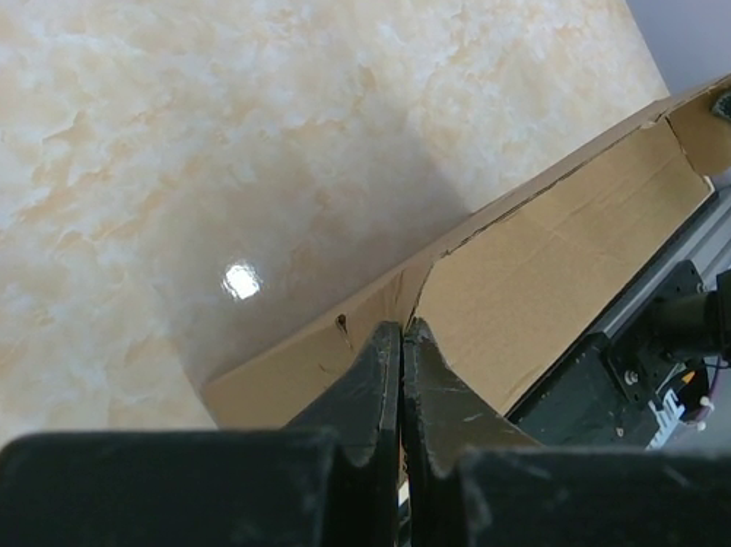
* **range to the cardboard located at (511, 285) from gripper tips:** 8.6 cm.
